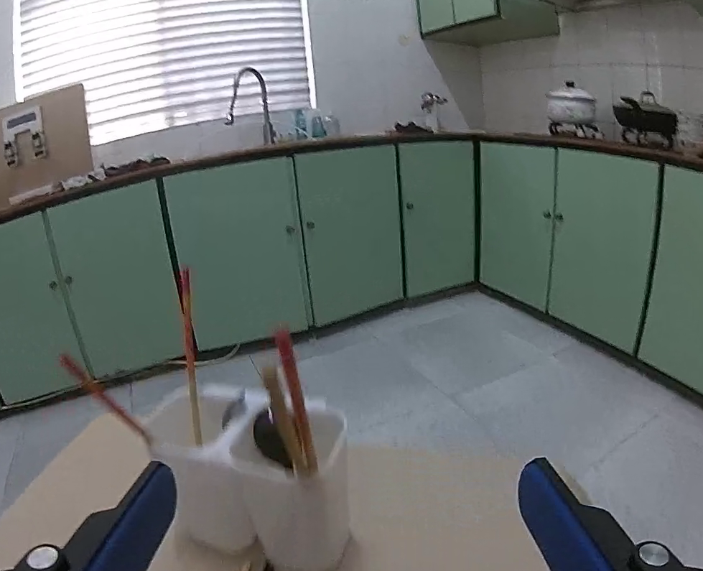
> Measured from the camera, is the spot at (x=605, y=543) farther than the spot at (x=462, y=276)? True or false?
False.
> Tell me the distance from the camera to the spot at (x=646, y=383). [metres] A rough figure will do.
About 1.3 meters.
> what's the real distance the spot at (x=412, y=63) to the spot at (x=654, y=20)
[metres] A rough figure will do.
About 1.3 meters.
